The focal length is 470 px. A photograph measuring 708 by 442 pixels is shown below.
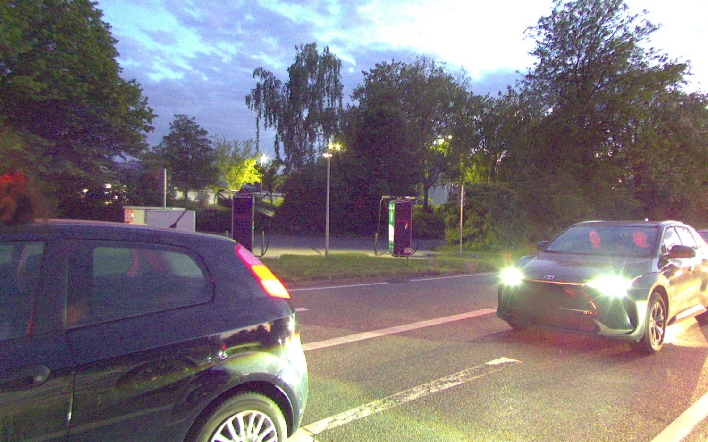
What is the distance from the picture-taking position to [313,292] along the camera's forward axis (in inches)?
399

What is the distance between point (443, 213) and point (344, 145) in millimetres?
15548

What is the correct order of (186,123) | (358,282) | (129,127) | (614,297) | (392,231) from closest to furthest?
(614,297) → (358,282) → (392,231) → (129,127) → (186,123)

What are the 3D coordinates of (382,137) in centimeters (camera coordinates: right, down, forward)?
(221, -633, 3678)

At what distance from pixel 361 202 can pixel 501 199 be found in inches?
495

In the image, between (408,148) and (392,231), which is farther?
(408,148)

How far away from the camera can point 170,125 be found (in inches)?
1804

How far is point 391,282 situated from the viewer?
39.1 ft

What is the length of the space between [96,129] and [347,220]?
63.9 feet

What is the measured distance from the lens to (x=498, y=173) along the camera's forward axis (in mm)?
58782

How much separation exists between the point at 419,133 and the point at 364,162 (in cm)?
570

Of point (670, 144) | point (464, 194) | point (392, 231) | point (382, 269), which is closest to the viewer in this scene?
point (382, 269)

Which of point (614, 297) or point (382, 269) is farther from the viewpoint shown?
point (382, 269)

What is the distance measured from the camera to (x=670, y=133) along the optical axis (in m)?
35.9

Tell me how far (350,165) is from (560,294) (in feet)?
102

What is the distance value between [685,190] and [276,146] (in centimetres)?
3547

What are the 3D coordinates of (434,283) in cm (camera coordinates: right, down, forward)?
(201, 151, 1186)

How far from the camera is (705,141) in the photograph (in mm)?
36208

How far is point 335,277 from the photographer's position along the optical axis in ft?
39.2

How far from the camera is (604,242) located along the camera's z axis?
7673 millimetres

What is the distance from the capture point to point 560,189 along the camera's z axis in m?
28.7

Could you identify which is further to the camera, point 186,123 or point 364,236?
point 186,123

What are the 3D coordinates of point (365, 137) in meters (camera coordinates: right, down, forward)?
(0.88, -6.44, 37.36)
